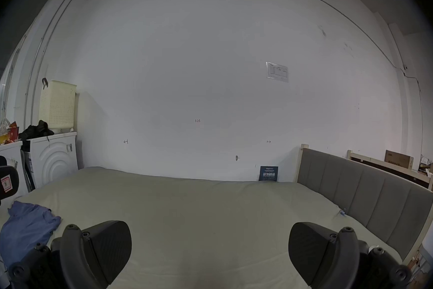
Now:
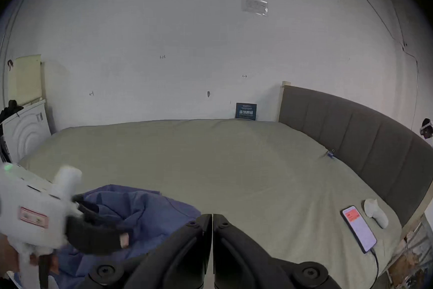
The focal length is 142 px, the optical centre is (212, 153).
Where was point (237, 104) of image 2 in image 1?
[261, 167]
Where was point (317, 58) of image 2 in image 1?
[331, 116]
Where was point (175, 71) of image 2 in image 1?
[208, 135]
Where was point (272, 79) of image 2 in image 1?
[292, 142]
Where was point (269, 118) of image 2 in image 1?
[289, 179]
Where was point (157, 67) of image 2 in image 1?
[192, 129]
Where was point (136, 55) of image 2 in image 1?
[172, 116]
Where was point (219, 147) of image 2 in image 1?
[252, 214]
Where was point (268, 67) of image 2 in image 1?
[288, 131]
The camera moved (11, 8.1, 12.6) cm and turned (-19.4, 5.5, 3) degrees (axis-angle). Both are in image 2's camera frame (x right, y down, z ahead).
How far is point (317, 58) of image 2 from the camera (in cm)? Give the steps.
Same point in image 1: (331, 116)
Lens distortion: too large to triangulate
Depth: about 90.3 cm
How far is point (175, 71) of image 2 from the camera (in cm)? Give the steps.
Same point in image 1: (208, 135)
Lens distortion: too large to triangulate
Depth: about 87.5 cm
